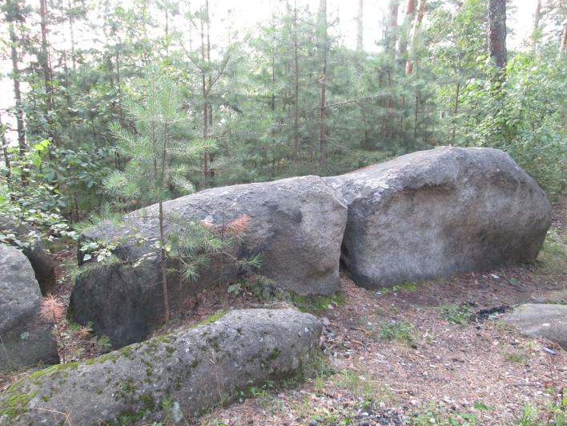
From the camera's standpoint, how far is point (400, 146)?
767cm

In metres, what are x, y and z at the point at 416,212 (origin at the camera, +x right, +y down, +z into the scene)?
(1.81, -0.01, 5.23)

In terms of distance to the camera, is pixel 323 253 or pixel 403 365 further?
pixel 323 253

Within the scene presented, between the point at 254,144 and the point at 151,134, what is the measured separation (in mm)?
3764

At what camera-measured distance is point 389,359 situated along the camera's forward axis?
356cm

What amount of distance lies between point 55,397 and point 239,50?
4.40 m

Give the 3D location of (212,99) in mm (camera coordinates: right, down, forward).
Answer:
(-1069, -1704, 5785)

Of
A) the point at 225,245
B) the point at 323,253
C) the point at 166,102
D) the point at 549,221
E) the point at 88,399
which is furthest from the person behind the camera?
the point at 549,221

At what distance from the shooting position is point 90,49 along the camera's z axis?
25.1 ft

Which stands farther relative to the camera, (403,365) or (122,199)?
(122,199)

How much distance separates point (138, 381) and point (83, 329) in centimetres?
91

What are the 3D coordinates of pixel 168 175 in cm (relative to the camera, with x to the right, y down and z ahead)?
(-100, -33, 335)

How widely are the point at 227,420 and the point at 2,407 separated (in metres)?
1.43

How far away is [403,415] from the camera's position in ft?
8.83

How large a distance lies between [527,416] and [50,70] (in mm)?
8654

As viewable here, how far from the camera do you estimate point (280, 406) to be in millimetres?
2765

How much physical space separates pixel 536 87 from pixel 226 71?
5.71 m

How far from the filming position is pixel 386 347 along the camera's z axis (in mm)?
3781

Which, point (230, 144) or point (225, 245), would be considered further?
point (230, 144)

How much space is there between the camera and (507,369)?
3.40 m

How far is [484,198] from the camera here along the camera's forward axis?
5.65 metres

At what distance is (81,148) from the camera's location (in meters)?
6.59

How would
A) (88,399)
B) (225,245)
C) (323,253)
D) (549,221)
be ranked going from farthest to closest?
(549,221)
(323,253)
(225,245)
(88,399)
